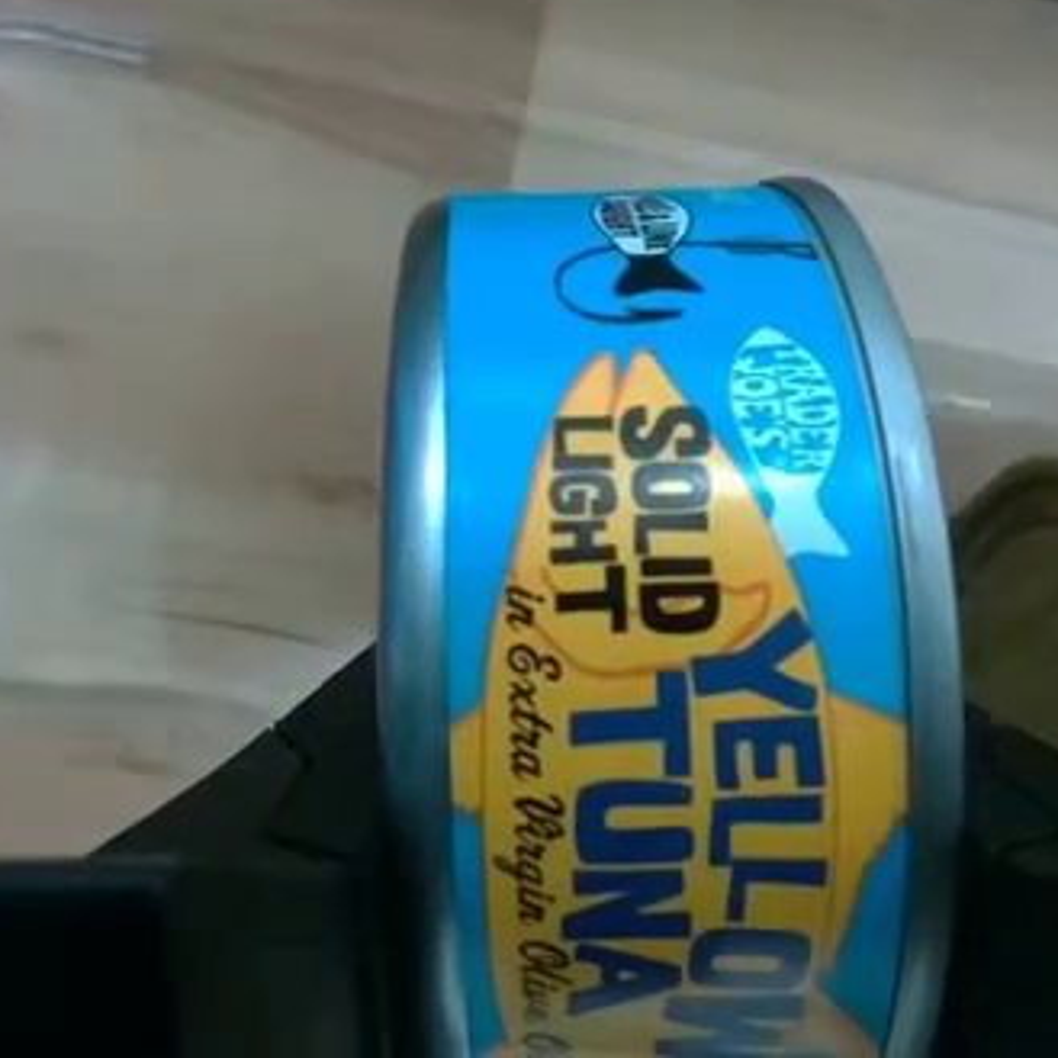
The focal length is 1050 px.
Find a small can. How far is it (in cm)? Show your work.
Pixel: (673, 683)
Edge pixels: (384, 617), (953, 617)
Span in the image = 953 − 384 = 569 px
True span ≈ 3.5 cm
Depth = focal length × true span / span in the image = 1050 × 3.5 / 569 = 6.5 cm
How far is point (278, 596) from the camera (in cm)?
15.8
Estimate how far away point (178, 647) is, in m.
0.159
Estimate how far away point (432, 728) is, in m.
0.064
